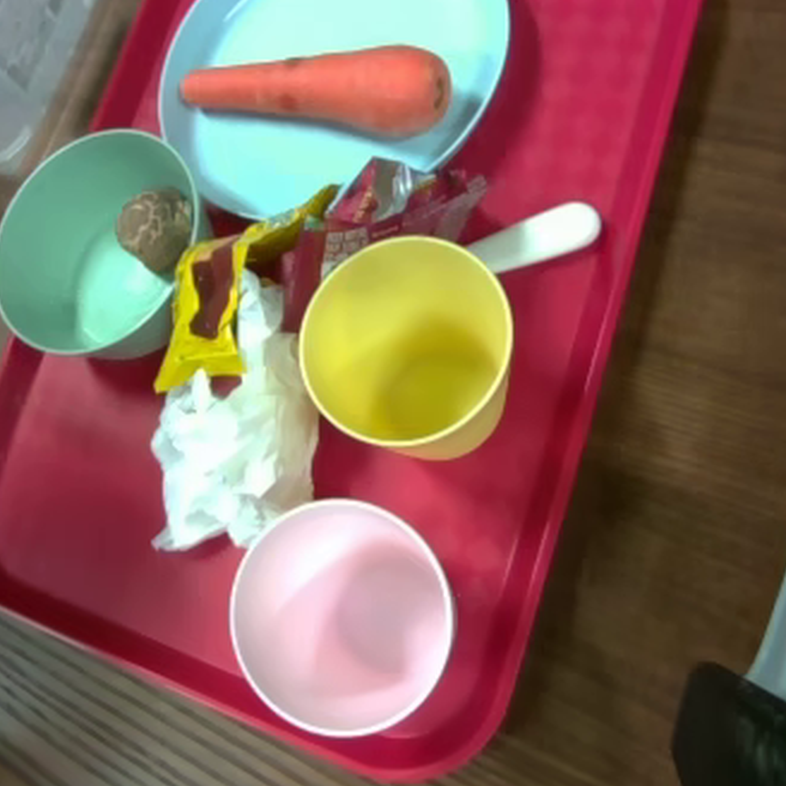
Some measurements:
Is the gripper's aim off the yellow cup by no more than 0.9 inches?

no

What's the horizontal offset of the white spoon from the tool tip in this view? Answer in inches.

right 4.3 inches

How far is the pale green bowl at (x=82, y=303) from me, looking through this camera? Answer in inches.

16.9 inches

How far to the left or right of where the gripper is pointing is the pale green bowl? Answer in inches.

left 4.9 inches

How should I move, left or right, to get my gripper in line with the red tray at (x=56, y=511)?

left

How far does the hand have to reach forward to get level with the white spoon? Answer in inches.

10.6 inches

Quick one: in the hand's frame, is the white spoon up or down from the tool line, and how far? Answer in inches.

up 0.1 inches

